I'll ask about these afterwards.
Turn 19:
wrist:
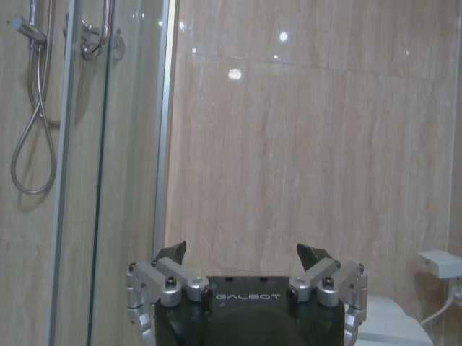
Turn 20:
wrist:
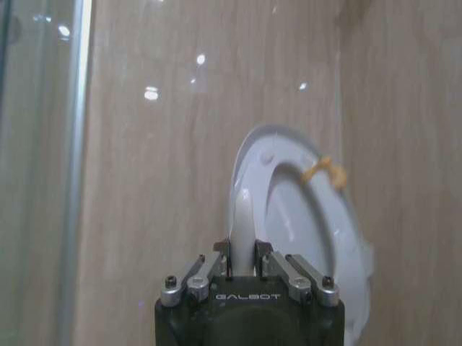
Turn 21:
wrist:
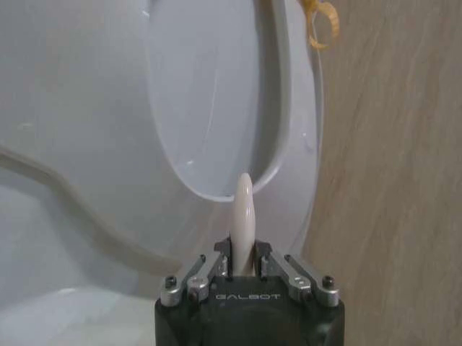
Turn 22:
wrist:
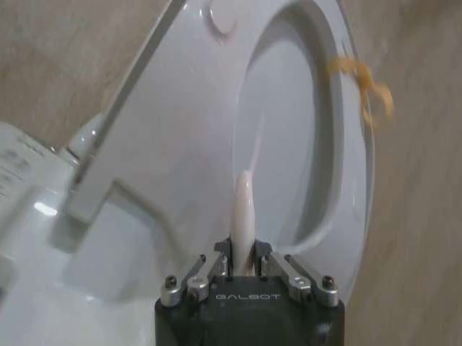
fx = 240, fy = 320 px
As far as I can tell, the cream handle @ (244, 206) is 18.7 centimetres from the camera.
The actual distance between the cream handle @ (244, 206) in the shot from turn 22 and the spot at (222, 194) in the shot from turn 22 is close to 7.0 centimetres.
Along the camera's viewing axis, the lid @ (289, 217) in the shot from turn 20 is 67.7 centimetres out.
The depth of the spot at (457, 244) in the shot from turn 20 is 66.5 centimetres.
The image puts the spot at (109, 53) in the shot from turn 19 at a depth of 51.5 centimetres.
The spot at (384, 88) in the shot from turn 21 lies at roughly 62.7 centimetres from the camera.
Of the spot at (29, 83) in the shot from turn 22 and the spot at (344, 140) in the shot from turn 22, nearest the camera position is the spot at (344, 140) in the shot from turn 22.
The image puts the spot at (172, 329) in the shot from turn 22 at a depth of 10.5 centimetres.
